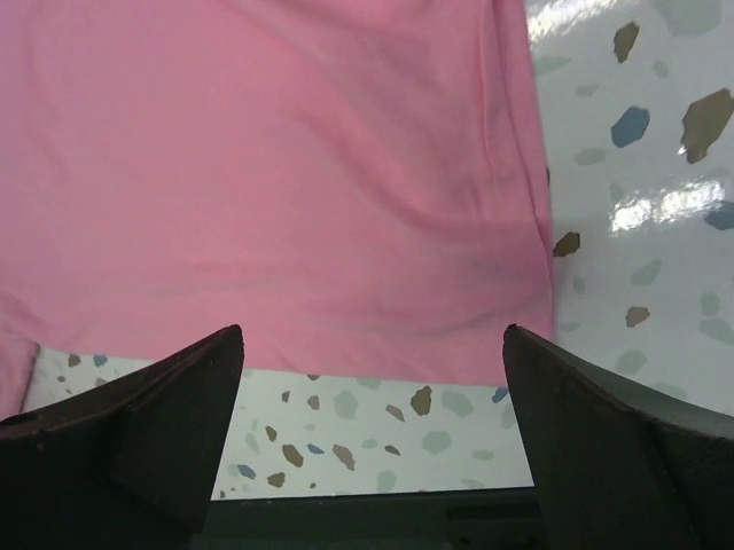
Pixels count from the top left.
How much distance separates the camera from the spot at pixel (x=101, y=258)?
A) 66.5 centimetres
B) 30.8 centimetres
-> B) 30.8 centimetres
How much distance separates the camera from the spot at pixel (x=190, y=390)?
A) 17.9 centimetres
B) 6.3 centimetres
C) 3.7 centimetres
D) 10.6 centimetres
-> D) 10.6 centimetres
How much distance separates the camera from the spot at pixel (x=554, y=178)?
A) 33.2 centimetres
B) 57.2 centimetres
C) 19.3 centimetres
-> C) 19.3 centimetres
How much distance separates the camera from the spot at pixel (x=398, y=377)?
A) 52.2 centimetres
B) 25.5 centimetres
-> B) 25.5 centimetres
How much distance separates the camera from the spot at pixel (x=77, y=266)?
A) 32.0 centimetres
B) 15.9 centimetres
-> A) 32.0 centimetres
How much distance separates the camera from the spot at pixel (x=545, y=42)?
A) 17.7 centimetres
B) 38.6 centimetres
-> A) 17.7 centimetres
